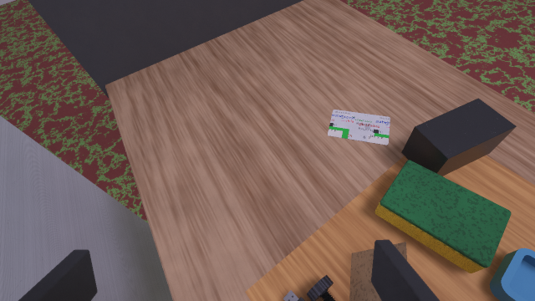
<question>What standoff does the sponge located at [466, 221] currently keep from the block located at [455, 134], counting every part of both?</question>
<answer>Around 0.7 centimetres</answer>
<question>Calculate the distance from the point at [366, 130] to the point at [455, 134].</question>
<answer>Around 11.3 centimetres</answer>
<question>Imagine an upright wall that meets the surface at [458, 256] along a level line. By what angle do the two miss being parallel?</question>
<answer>Around 1 degree</answer>
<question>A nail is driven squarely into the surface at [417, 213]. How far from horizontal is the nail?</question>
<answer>Around 90 degrees</answer>
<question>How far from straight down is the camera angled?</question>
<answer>Around 35 degrees</answer>
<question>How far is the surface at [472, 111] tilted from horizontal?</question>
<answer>Around 0 degrees</answer>
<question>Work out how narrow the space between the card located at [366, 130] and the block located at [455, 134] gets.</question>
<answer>Around 2.1 centimetres</answer>
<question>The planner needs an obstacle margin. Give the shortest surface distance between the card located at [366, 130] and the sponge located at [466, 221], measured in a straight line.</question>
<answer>Around 4.8 centimetres</answer>
